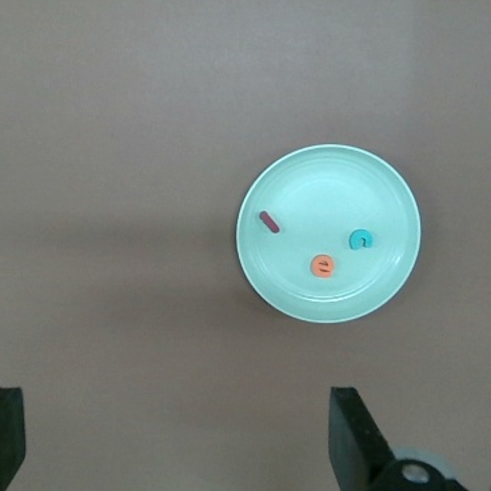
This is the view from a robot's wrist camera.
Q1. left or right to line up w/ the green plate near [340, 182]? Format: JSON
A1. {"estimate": "right"}

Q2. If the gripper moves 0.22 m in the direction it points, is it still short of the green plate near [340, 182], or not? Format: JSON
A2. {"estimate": true}

